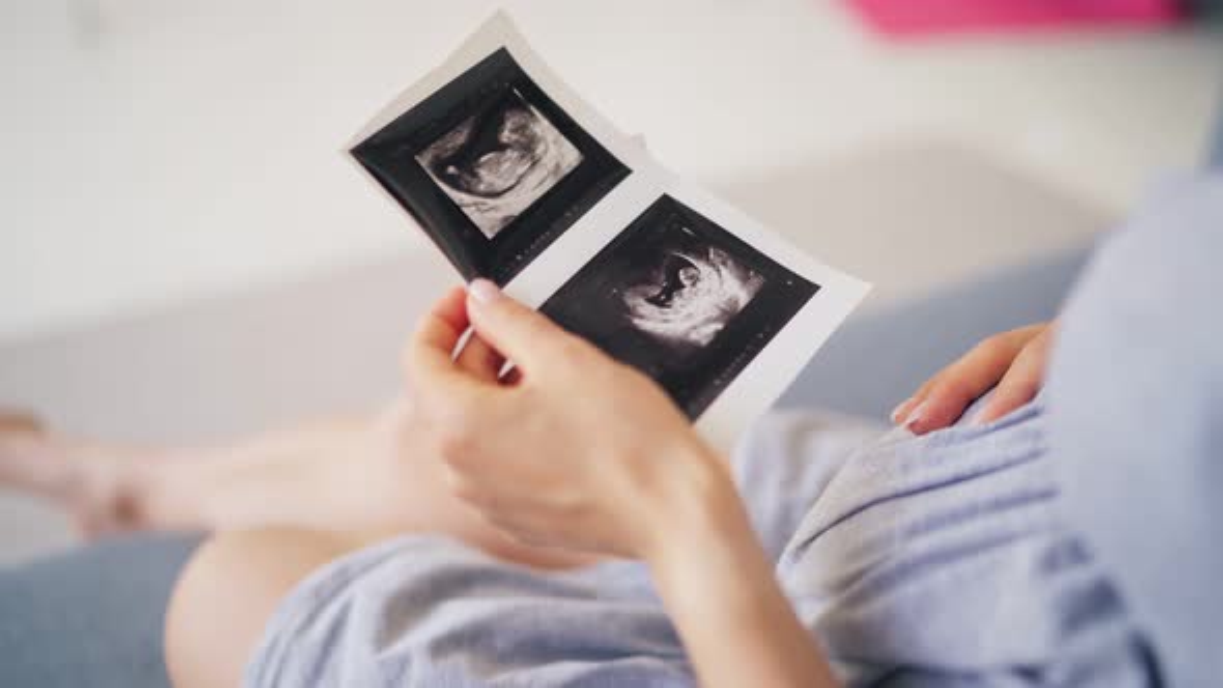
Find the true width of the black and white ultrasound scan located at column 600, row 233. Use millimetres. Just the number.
99

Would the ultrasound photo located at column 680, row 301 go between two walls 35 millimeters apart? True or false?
false

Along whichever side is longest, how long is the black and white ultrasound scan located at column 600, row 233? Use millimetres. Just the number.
194

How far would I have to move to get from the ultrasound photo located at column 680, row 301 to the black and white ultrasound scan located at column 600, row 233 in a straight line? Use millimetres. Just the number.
47

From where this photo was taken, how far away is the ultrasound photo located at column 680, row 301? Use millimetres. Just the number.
536

